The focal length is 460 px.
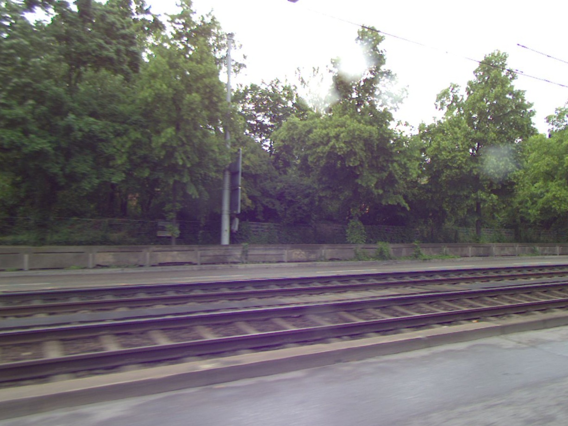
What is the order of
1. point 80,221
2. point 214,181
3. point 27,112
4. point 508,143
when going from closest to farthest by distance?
point 27,112
point 214,181
point 80,221
point 508,143

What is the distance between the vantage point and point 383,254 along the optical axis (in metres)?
24.1

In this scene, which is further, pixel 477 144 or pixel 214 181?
pixel 477 144

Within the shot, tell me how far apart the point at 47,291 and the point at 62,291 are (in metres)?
0.27

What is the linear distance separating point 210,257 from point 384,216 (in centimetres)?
1641

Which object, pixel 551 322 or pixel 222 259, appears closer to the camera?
pixel 551 322

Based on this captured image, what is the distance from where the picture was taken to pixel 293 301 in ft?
25.0

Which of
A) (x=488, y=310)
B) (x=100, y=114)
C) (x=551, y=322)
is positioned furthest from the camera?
(x=100, y=114)

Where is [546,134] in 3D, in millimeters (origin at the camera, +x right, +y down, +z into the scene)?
(24638, -7103, 43008)

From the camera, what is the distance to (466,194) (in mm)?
29873

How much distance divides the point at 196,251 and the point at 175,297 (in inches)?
419

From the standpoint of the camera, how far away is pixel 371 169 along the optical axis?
25.2 meters

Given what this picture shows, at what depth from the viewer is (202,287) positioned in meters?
10.6

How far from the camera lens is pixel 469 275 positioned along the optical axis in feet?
43.5

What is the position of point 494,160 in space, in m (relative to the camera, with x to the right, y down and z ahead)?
(12.79, -3.07, 27.71)

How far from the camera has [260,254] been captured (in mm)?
20781

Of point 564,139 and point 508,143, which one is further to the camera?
point 564,139

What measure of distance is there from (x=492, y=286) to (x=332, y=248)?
41.5 ft

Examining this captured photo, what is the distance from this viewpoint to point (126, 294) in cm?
950

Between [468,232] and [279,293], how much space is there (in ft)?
81.3

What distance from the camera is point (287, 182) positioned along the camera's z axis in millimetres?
27996

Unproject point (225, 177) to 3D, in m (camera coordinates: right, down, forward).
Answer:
(-2.78, -1.64, 21.80)

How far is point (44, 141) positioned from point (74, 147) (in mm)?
1626
